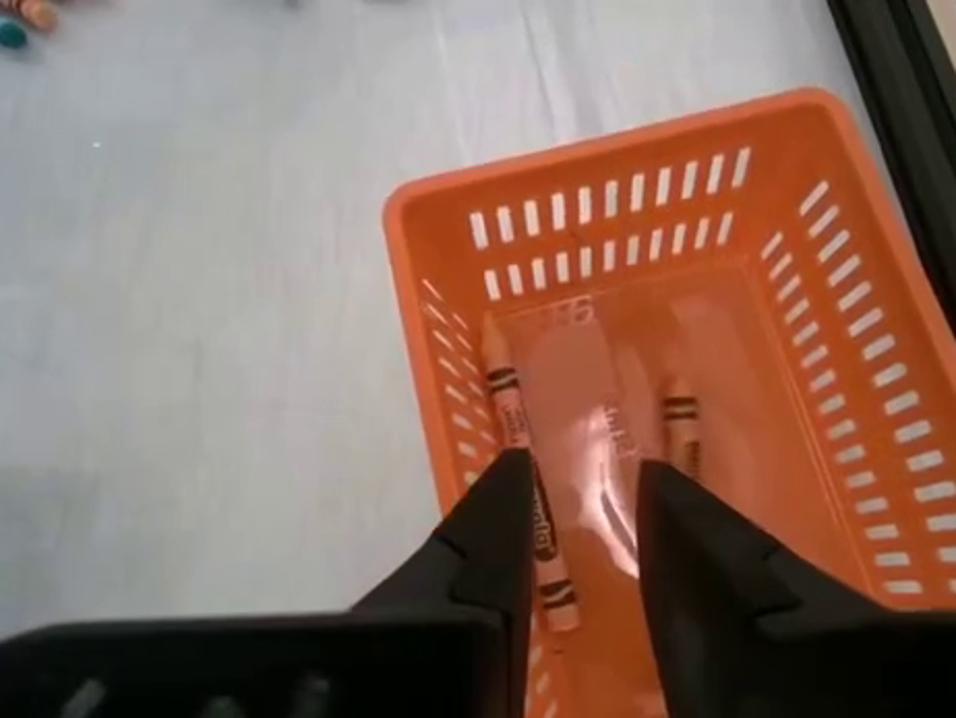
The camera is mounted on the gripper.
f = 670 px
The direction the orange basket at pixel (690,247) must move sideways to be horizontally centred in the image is left.
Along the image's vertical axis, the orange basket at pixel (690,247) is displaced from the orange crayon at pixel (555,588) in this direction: up.
